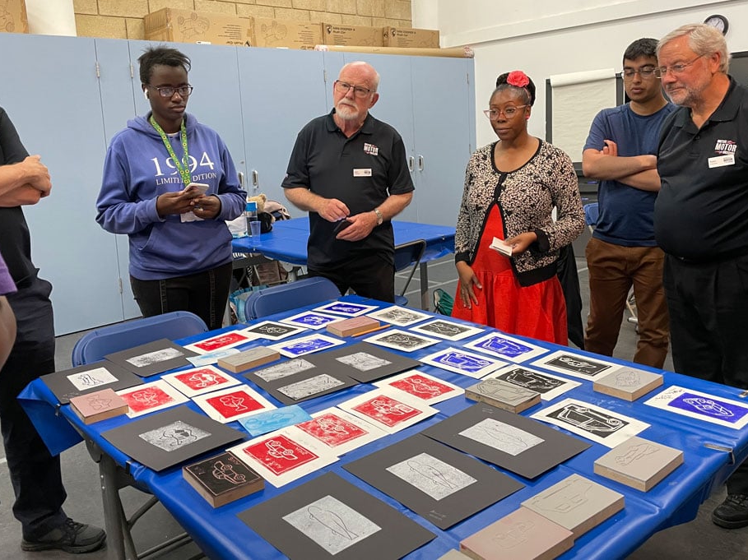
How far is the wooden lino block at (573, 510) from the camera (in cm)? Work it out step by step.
Endpoints: (521, 504), (624, 499)
Actual span ≈ 16.7 cm
Span in the image = √((624 - 521)² + (504 - 499)²) = 103 px
Focal length ≈ 600 px
Distance from the camera = focal length · actual span / span in the image = 600 · 16.7 / 103 = 97.3 cm
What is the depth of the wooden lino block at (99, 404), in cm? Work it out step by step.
Endpoints: (75, 412), (123, 399)
Actual span ≈ 11.7 cm
Span in the image = √((123 - 75)² + (412 - 399)²) = 50 px
Distance from the camera = focal length · actual span / span in the image = 600 · 11.7 / 50 = 140.4 cm
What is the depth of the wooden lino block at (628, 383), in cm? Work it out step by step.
Endpoints: (593, 389), (663, 377)
Actual span ≈ 16.7 cm
Span in the image = √((663 - 593)² + (389 - 377)²) = 71 px
Distance from the camera = focal length · actual span / span in the image = 600 · 16.7 / 71 = 141.1 cm
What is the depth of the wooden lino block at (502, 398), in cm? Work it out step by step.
Endpoints: (471, 386), (535, 405)
Actual span ≈ 15.2 cm
Span in the image = √((535 - 471)² + (405 - 386)²) = 67 px
Distance from the camera = focal length · actual span / span in the image = 600 · 15.2 / 67 = 136.1 cm
